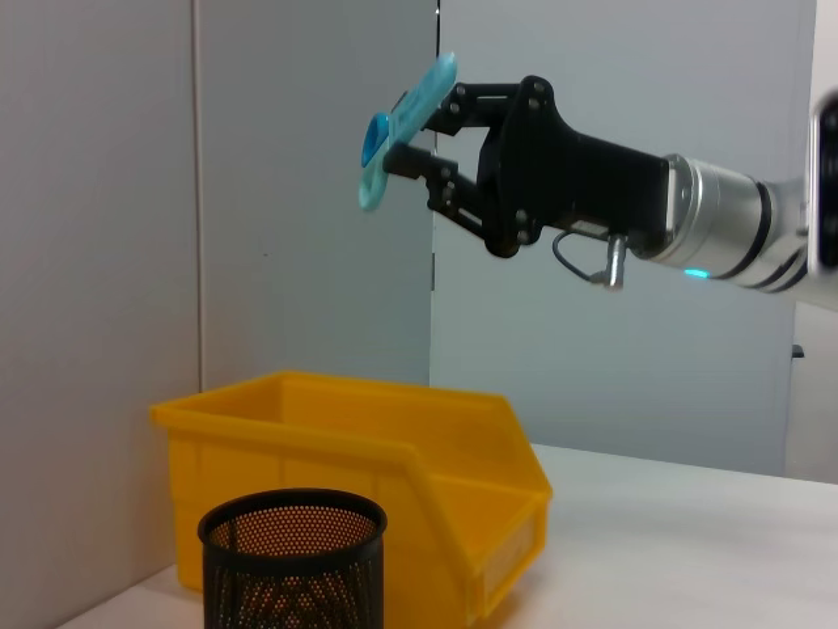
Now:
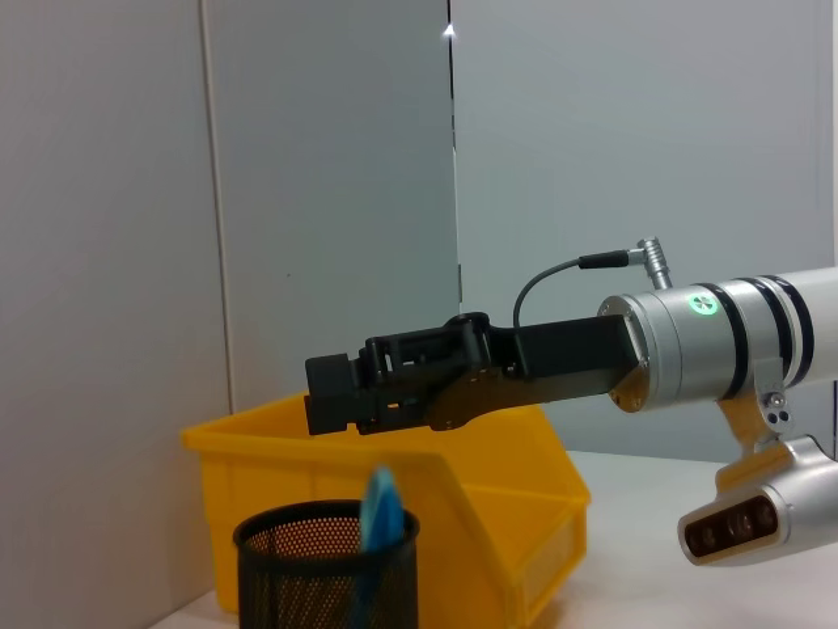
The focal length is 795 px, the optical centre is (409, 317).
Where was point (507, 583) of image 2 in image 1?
[468, 575]
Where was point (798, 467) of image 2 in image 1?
moved
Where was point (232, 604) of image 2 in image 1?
[194, 583]
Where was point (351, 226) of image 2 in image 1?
[330, 207]
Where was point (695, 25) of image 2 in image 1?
[682, 28]
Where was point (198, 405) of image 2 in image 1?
[168, 381]
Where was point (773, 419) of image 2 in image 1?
moved
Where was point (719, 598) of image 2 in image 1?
[670, 595]
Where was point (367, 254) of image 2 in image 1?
[344, 237]
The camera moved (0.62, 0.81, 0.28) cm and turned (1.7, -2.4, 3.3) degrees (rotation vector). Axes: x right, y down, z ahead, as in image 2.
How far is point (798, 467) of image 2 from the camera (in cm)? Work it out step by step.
Same point in image 1: it moved, so can't triangulate
Estimated depth ≈ 36.3 cm
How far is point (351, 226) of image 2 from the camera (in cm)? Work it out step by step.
Same point in image 1: (330, 207)
Lens distortion: small
Without the rotation = (330, 207) rotated by (-1.7, 2.4, -3.3) degrees = (358, 235)
Disparity in y = 235 − 226 = 9 px, too small to triangulate
Estimated depth ≈ 71.7 cm
